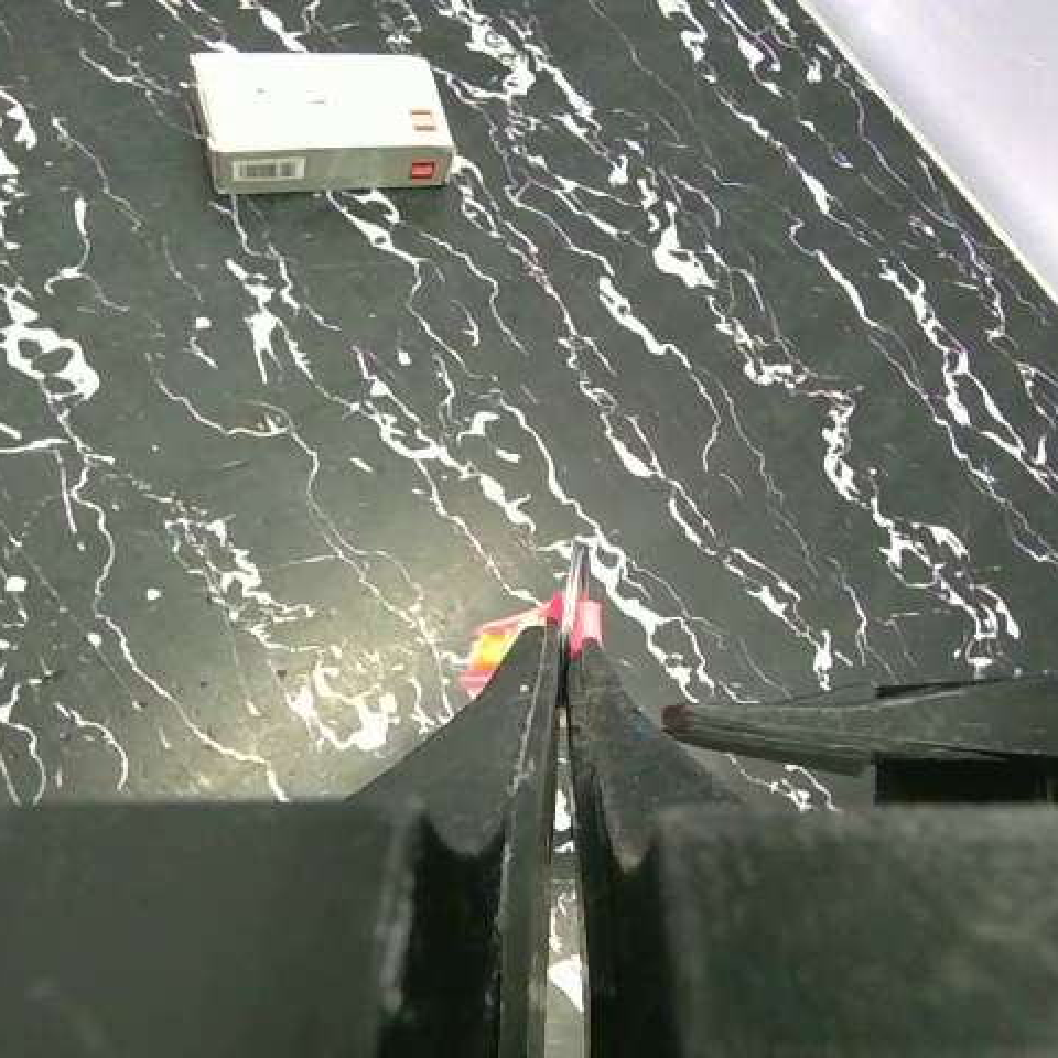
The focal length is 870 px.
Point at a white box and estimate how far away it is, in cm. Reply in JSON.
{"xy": [292, 122], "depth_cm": 39.5}
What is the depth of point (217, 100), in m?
0.386
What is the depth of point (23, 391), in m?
0.353
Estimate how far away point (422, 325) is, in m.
0.423
